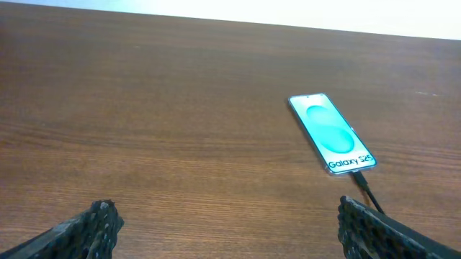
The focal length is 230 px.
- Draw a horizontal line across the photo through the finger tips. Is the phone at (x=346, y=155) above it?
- yes
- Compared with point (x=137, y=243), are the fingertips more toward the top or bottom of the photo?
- top
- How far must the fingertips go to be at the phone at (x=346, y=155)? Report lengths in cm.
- 26.4 centimeters
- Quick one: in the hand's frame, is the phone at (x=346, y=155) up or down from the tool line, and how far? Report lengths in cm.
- 9.5 centimeters down
